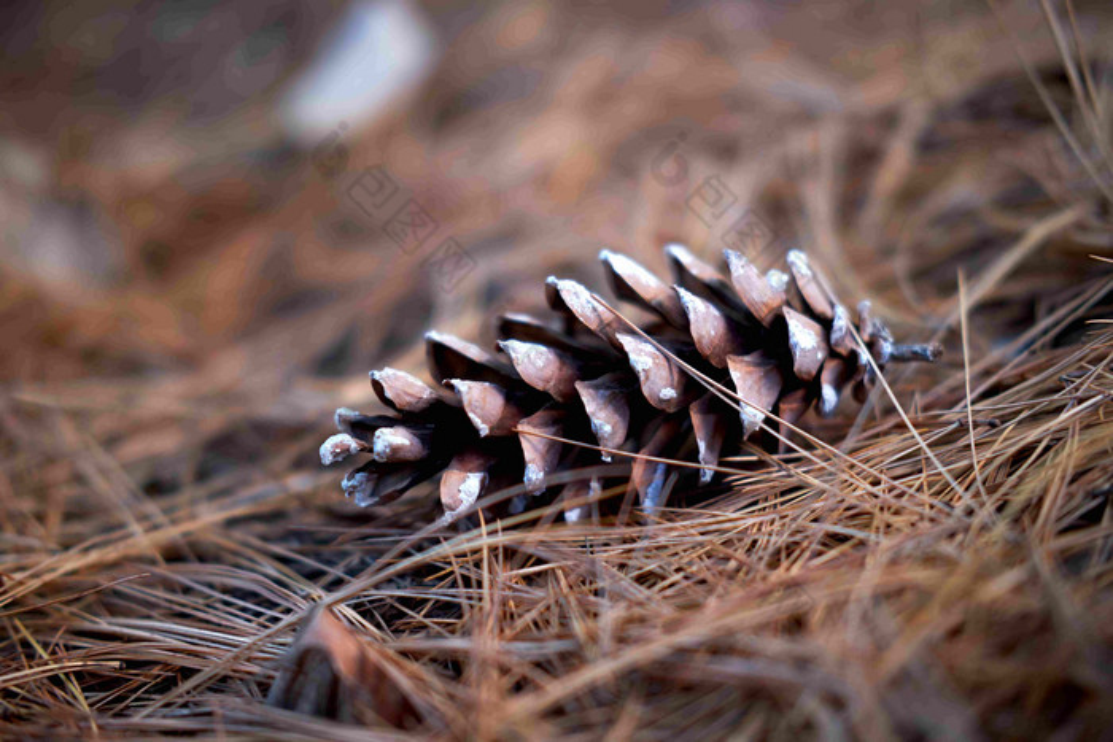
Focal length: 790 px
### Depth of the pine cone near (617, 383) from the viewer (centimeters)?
16.0 centimeters.

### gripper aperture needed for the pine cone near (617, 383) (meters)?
Somewhere near 0.052 meters.

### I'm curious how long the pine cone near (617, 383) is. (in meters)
It's 0.125 meters long.

